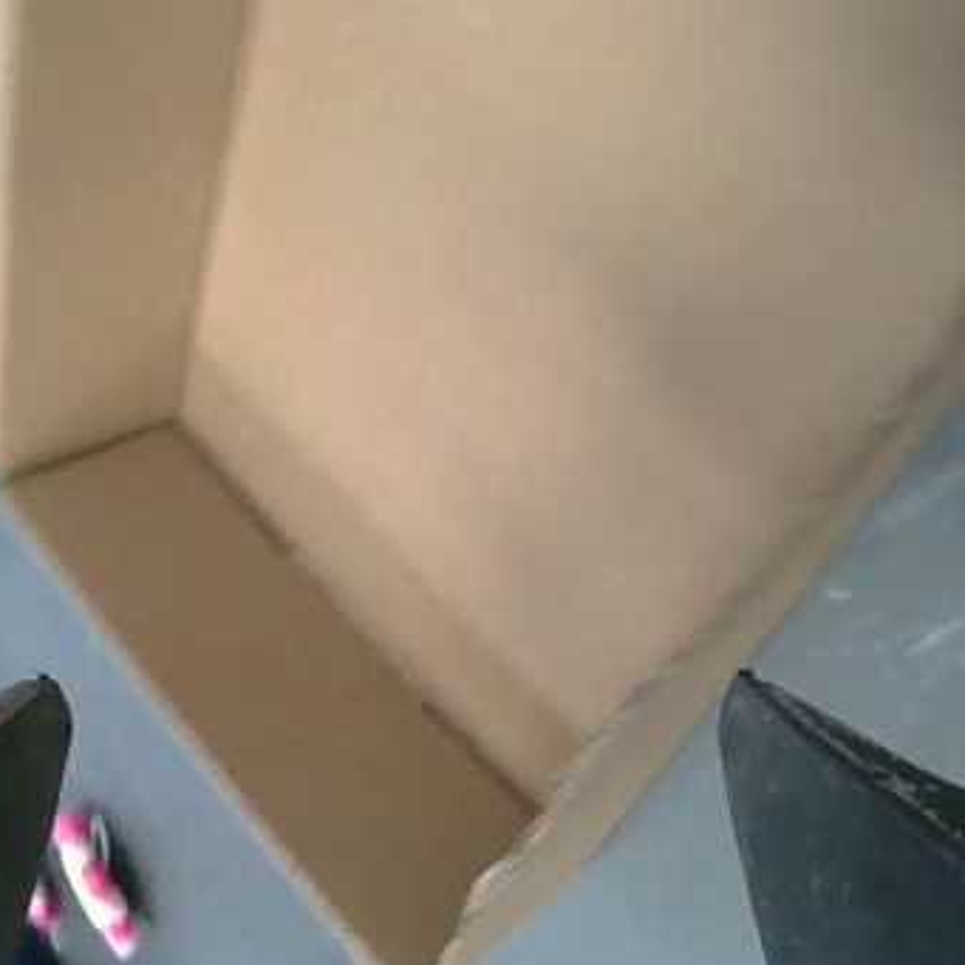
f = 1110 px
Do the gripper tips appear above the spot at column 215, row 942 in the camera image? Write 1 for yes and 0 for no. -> 1
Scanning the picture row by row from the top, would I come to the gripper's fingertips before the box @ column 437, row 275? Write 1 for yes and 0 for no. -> 0
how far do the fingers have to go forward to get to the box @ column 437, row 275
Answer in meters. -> 0.126
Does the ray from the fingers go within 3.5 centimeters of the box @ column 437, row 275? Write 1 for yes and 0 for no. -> 1
